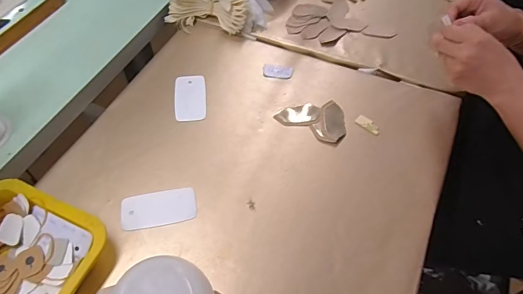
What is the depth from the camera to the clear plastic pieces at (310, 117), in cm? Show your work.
Opposite edges: (274, 118), (342, 109)
Actual span across the line of sight ~ 11.2 cm
Span in the image = sqrt((342 - 274)**2 + (118 - 109)**2) = 69 px
Focal length ~ 380 px
Distance = focal length * actual span / span in the image = 380 * 11.2 / 69 = 61.7 cm
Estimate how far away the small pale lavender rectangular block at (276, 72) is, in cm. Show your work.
Opposite edges: (262, 70), (293, 74)
Actual span across the line of sight ~ 5.5 cm
Span in the image = sqrt((293 - 262)**2 + (74 - 70)**2) = 31 px
Distance = focal length * actual span / span in the image = 380 * 5.5 / 31 = 67.4 cm
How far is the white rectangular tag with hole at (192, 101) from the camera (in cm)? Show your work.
Opposite edges: (190, 75), (190, 121)
Actual span across the line of sight ~ 7.9 cm
Span in the image = 121 - 75 = 46 px
Distance = focal length * actual span / span in the image = 380 * 7.9 / 46 = 65.3 cm
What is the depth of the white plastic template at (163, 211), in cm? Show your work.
Opposite edges: (120, 215), (196, 203)
Actual span across the line of sight ~ 10.8 cm
Span in the image = sqrt((196 - 120)**2 + (215 - 203)**2) = 77 px
Distance = focal length * actual span / span in the image = 380 * 10.8 / 77 = 53.3 cm
